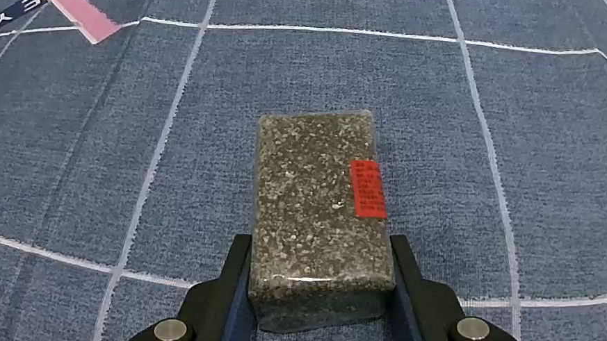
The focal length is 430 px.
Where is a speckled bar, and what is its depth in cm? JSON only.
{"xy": [322, 265], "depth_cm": 10.1}
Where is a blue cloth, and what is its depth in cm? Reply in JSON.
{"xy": [44, 194], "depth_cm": 14.1}
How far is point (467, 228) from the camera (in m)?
0.134
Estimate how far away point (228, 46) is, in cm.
19.2
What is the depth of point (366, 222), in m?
0.109
